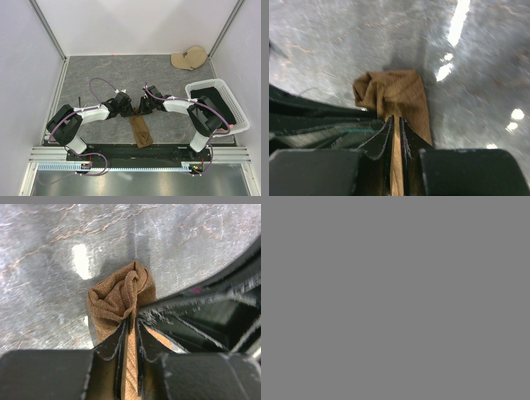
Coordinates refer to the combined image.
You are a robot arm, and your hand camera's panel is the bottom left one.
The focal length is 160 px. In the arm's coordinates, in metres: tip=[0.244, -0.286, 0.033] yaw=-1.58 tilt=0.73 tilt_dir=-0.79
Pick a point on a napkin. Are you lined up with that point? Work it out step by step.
Napkin: pixel (116, 296)
Going straight down, the gripper lands at: (130, 322)
Offset right in the image ≈ -0.008 m
Offset up in the image ≈ 0.024 m
Image right, in the arm's axes = (cos(yaw), sin(yaw)) = (cos(-1.58), sin(-1.58)) = (-0.009, -1.000)
Image up, in the arm's axes = (-sin(yaw), cos(yaw)) = (1.000, -0.009)
Move = offset right × image right + offset up × image up = -0.008 × (-0.009, -1.000) + 0.024 × (1.000, -0.009) = (0.024, 0.008) m
Goal = tip + move = (0.244, -0.286) + (0.024, 0.008) = (0.268, -0.278) m
Length of the move = √(0.024² + 0.008²) = 0.025 m
Lined up (within 0.02 m)? 0.025 ≥ 0.02, so no
